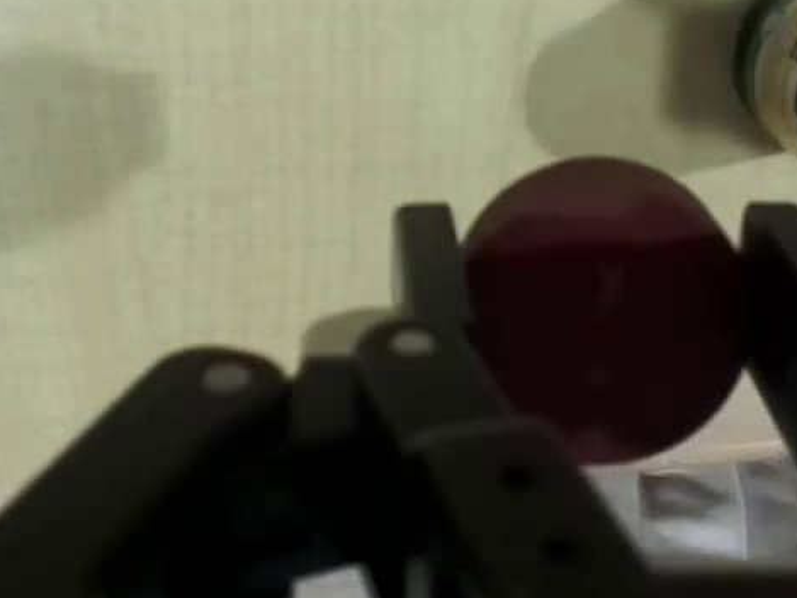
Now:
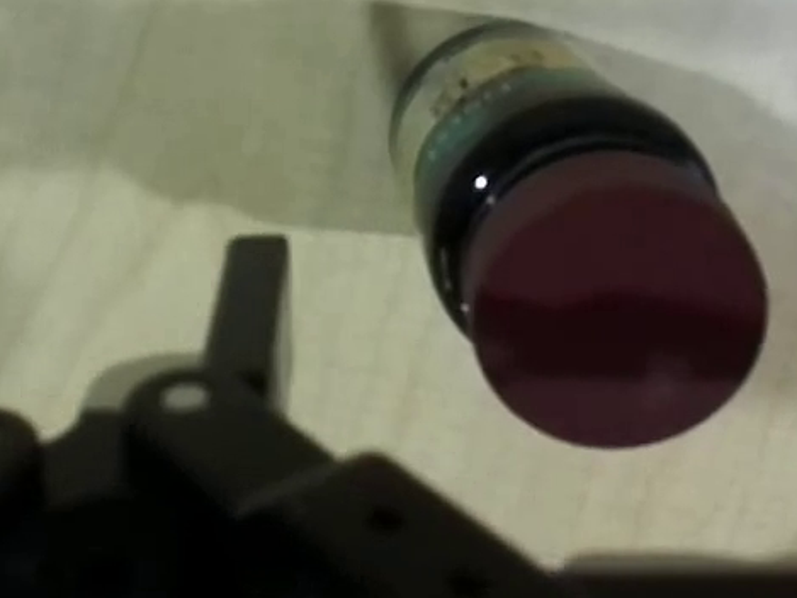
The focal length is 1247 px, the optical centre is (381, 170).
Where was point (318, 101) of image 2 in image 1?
[666, 76]
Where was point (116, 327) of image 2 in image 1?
hidden
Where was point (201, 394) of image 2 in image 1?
on the gripper
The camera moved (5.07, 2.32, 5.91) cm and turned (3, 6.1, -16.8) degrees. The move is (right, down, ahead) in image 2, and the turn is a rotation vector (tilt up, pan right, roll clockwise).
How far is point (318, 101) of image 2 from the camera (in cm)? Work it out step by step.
Same point in image 1: (666, 76)
Lens distortion: small
With the camera's turn undone = (666, 76) rotated by (-3, -6.1, 16.8) degrees = (536, 207)
Parallax in x = 536 - 318 = 218 px
Pixels from centre = 536 - 381 = 155 px
Depth = (focal length × move right - pixels from centre × move ahead) / parallax = (1247 × 5.07 - 155 × 5.91) / 218 = (6322.29 - 916.05) / 218 = 5406.24 / 218 = 24.8 cm
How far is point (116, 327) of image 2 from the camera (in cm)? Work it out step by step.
Same point in image 1: hidden, so can't triangulate
Depth by eye ≈ 26.0 cm
